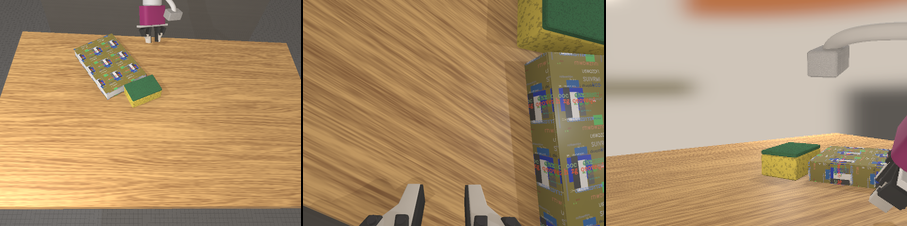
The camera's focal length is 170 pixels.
The distance from the camera to the spot at pixel column 558, row 103 is 144 mm.
The vector from the sponge at pixel column 561, row 26 to the book at pixel column 567, row 136 has a length of 91 mm.
The depth of the sponge at pixel column 561, row 26 is 138 mm.
The picture puts the book at pixel column 567, row 136 at a depth of 143 mm.
The spot at pixel column 483, row 55 sits 161 mm from the camera.
A straight line from the spot at pixel column 452, row 21 to the spot at pixel column 415, row 153 would be 121 mm long.
